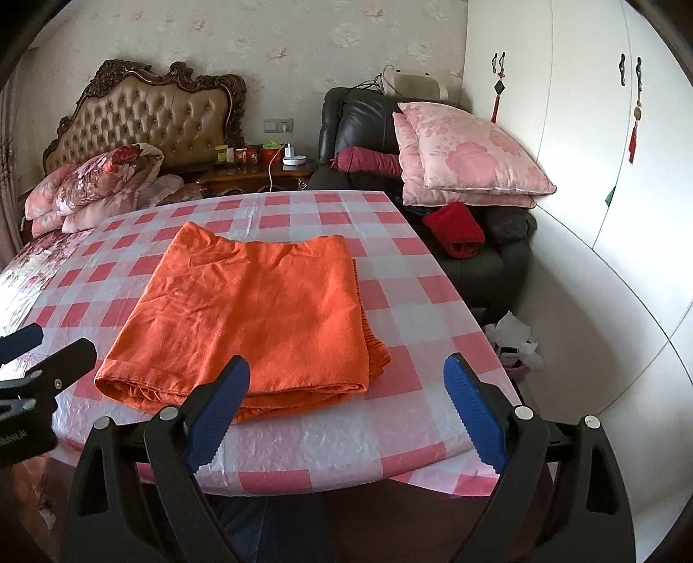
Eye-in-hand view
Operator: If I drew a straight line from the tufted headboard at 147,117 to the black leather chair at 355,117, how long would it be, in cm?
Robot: 133 centimetres.
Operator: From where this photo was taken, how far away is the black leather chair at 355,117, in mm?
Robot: 1078 millimetres.
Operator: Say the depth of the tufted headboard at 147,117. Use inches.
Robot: 42 inches.
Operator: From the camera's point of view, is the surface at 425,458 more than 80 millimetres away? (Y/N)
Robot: Y.
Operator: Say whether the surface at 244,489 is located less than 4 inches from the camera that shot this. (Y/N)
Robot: N.
